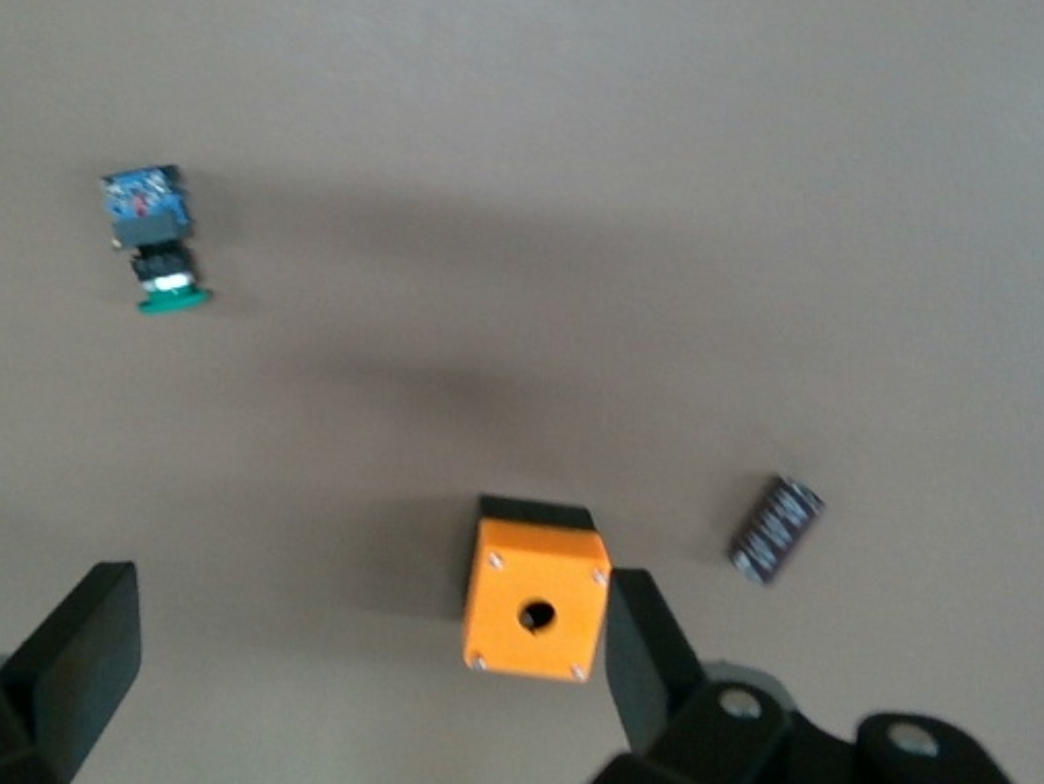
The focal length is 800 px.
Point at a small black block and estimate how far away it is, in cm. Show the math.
Position in the image: (776, 528)
Edge pixels: (742, 570), (804, 484)
Size in the image = √((804 − 742)² + (570 − 484)²) = 106 px
Physical size ≈ 6.4 cm
Depth = focal length × physical size / size in the image = 800 × 6.4 / 106 = 48.3 cm
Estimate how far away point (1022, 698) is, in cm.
53.6
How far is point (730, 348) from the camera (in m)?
0.47
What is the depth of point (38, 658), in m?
0.12
